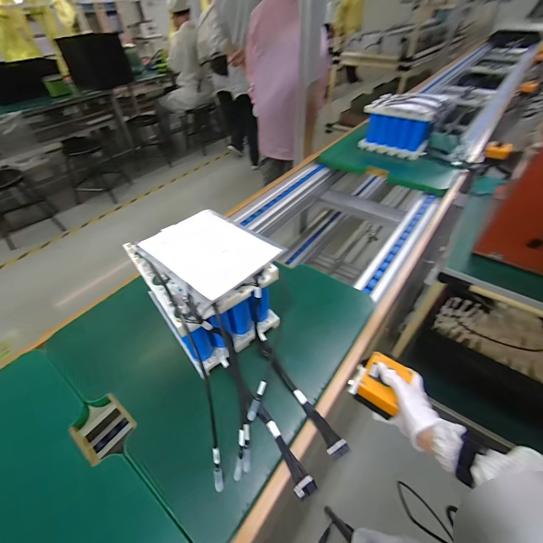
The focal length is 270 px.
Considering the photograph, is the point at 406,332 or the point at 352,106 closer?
the point at 406,332

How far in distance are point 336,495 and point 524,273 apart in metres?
0.85

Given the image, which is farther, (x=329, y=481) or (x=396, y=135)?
(x=396, y=135)

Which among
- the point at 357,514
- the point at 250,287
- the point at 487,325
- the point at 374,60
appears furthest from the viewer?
the point at 374,60

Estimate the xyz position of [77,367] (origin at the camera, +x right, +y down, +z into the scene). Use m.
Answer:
(-0.354, 0.175, 0.498)

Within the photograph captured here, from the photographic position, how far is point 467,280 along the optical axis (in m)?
0.66

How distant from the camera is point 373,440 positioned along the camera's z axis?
889 millimetres

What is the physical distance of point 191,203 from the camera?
8.603ft

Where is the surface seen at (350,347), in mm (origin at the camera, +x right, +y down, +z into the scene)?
(150, 144, 518)

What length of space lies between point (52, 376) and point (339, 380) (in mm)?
612

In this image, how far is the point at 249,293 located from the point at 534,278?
0.69m

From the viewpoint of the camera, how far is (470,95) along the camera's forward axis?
166.2 centimetres

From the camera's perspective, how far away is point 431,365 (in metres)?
1.08

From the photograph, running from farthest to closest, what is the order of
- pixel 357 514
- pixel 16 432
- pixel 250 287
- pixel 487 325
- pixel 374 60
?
1. pixel 374 60
2. pixel 487 325
3. pixel 357 514
4. pixel 16 432
5. pixel 250 287

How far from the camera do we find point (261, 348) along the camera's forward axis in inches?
19.54

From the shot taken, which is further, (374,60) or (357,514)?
(374,60)

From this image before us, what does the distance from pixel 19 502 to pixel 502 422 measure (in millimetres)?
1377

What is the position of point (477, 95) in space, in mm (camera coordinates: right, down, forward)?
(1228, -1049, 1628)

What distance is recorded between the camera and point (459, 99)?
1719 mm

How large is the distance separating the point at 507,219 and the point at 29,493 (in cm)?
117.0

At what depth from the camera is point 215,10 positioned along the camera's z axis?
6.603 ft

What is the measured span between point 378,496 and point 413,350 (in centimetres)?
51.6

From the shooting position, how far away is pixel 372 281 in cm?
65.7
